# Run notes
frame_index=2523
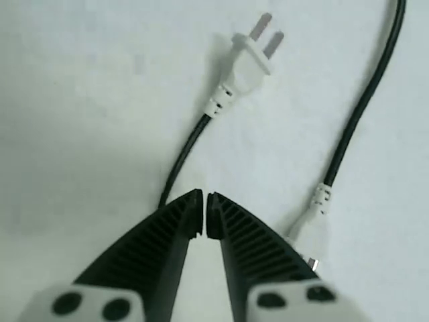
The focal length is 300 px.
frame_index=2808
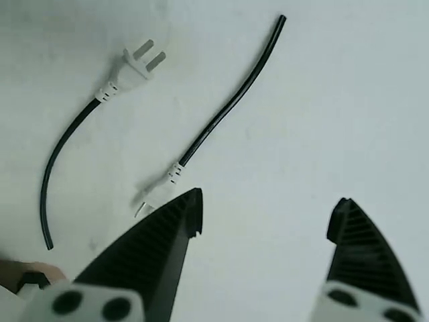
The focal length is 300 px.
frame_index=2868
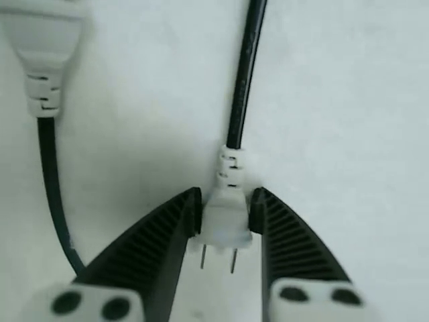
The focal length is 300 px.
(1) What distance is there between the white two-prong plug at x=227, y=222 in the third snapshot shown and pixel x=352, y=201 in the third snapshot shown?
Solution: Roughly 5.1 centimetres.
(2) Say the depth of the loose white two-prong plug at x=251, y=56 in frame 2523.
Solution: Roughly 14.7 centimetres.
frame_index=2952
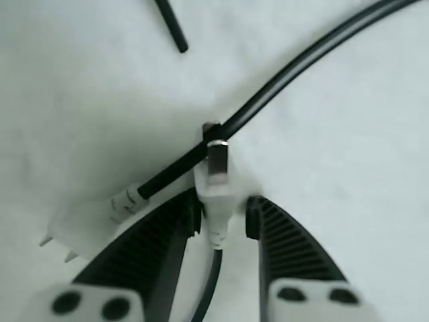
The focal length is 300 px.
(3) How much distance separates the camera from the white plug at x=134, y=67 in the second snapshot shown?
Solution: Roughly 20.2 centimetres.
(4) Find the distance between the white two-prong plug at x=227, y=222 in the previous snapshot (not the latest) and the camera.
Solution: Roughly 11.8 centimetres.
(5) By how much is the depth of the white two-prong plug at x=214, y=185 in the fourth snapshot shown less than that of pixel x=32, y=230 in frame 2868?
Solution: 2.5 centimetres.
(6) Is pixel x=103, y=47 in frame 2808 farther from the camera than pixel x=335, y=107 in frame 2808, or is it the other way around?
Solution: Pixel x=335, y=107 in frame 2808.
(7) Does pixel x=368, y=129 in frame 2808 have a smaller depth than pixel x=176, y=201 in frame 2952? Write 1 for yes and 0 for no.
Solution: 0
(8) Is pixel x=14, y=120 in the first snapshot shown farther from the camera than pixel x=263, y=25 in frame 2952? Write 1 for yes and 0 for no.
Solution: 1
